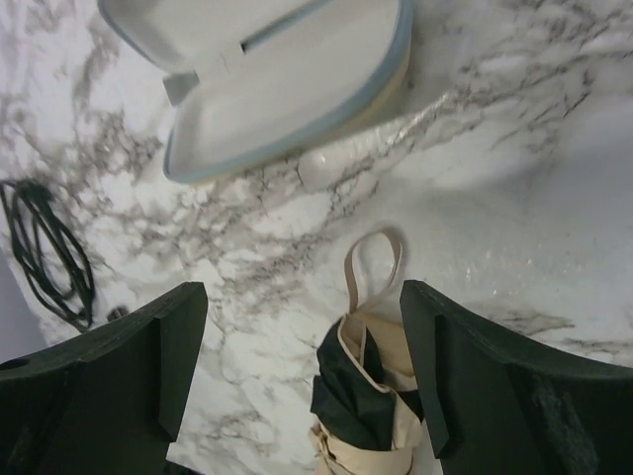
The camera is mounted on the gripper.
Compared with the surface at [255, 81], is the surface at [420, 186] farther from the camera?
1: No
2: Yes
1: No
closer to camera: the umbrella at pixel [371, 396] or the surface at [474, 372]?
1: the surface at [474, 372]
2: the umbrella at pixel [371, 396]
1: the surface at [474, 372]
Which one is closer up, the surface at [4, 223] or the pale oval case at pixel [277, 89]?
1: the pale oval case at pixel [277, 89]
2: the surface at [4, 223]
1: the pale oval case at pixel [277, 89]
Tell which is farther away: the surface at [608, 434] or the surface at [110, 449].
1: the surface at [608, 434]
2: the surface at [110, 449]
2: the surface at [110, 449]
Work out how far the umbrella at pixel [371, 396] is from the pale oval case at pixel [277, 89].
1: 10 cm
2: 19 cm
2: 19 cm
